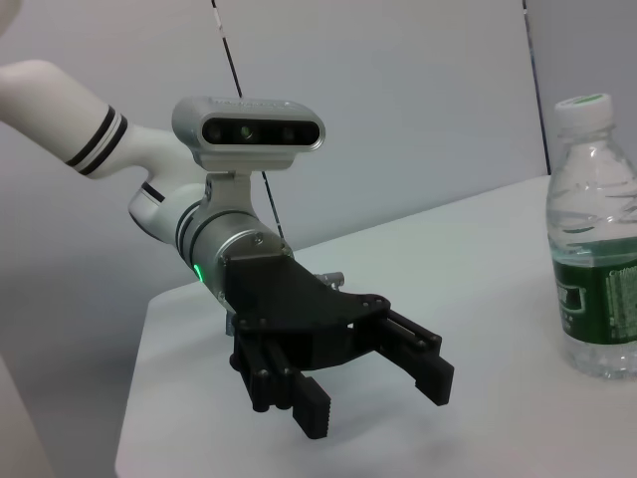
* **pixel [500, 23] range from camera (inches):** 32.0
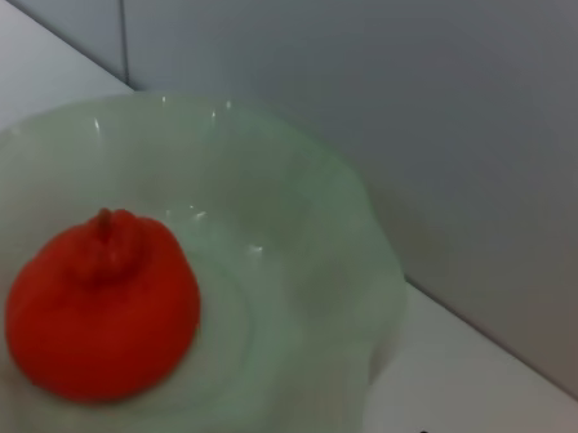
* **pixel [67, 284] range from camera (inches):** 12.6
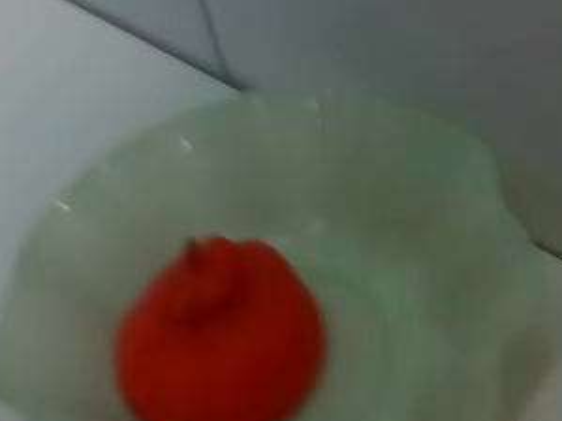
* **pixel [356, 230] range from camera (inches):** 19.9
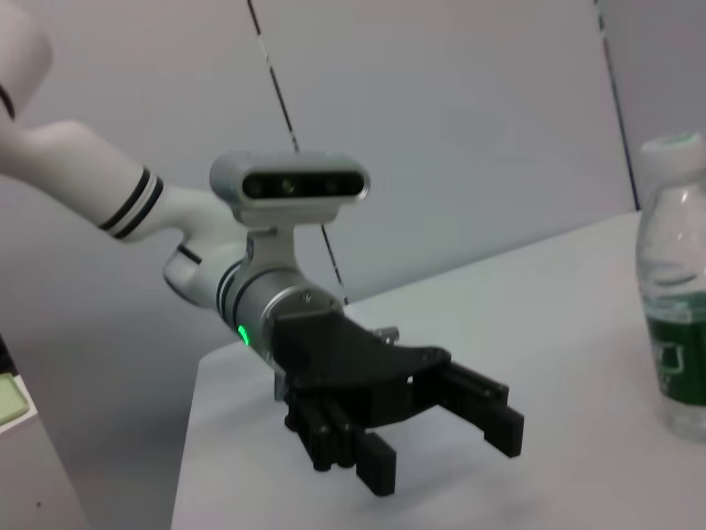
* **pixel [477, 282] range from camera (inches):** 30.3
